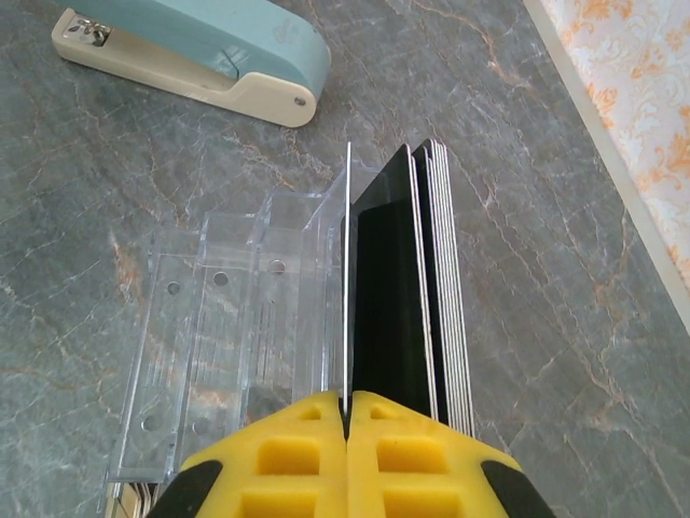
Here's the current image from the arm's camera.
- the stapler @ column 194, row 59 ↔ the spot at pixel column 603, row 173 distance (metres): 0.271
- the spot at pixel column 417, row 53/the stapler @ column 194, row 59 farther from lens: spot at pixel column 417, row 53
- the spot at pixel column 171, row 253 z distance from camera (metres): 0.213
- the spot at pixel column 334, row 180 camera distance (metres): 0.244
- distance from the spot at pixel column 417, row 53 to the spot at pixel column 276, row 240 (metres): 0.174
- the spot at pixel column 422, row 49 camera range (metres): 0.298
